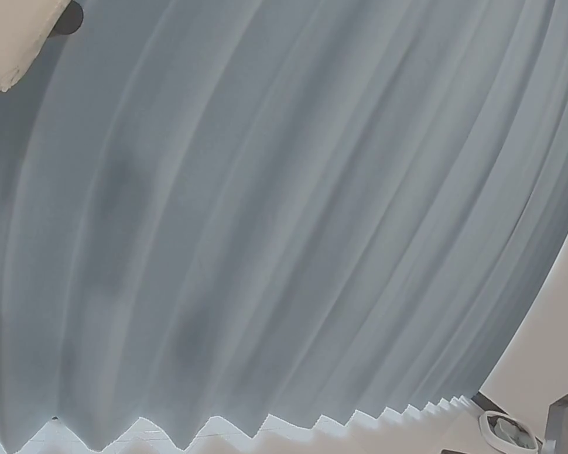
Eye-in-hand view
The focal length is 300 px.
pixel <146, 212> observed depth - 0.408 metres.
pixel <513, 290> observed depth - 1.331 metres.
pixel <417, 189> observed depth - 0.723 metres.
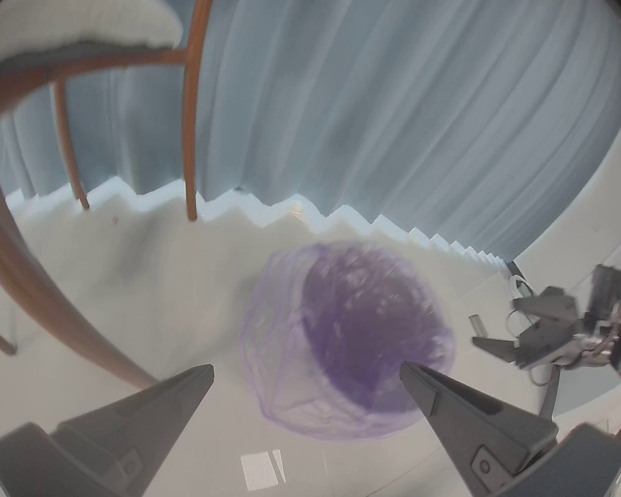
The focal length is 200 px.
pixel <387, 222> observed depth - 0.881 metres.
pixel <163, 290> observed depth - 0.363 metres.
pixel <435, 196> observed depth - 0.732 metres.
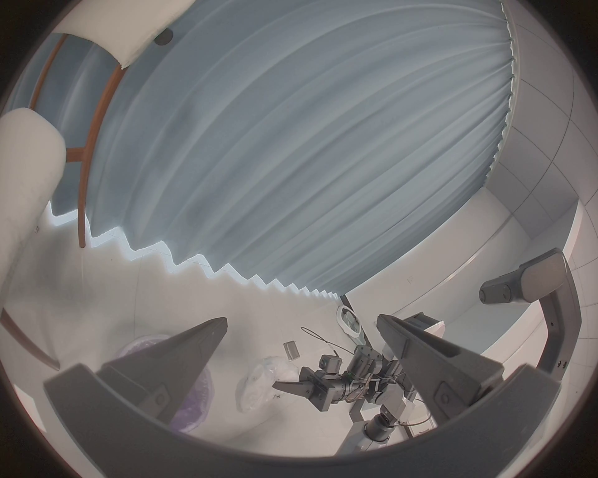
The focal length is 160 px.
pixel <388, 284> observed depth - 1.934 metres.
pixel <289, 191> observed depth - 0.623 metres.
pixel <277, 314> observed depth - 1.024 metres.
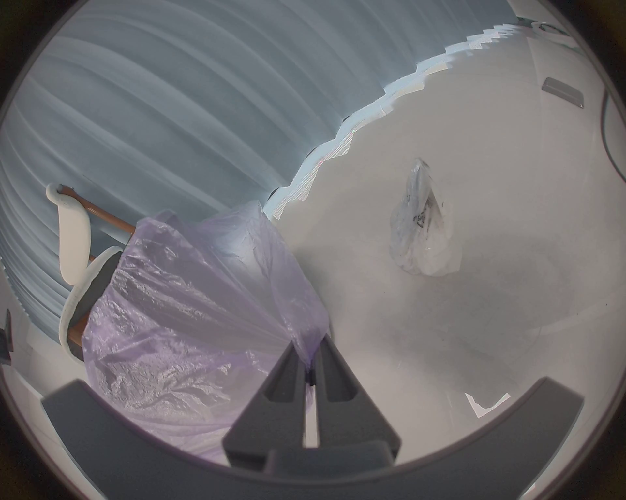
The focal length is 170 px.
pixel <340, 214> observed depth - 0.337 metres.
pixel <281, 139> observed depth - 0.488 metres.
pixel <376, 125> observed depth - 0.408 metres.
